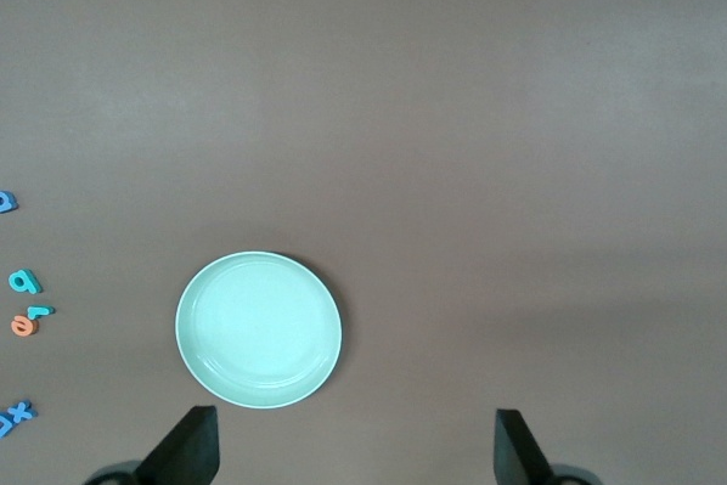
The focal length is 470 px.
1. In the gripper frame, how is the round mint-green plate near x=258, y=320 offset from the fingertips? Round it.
The gripper should go 15 cm left, 8 cm down and 41 cm forward.
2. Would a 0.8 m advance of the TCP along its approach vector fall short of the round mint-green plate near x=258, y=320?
nope
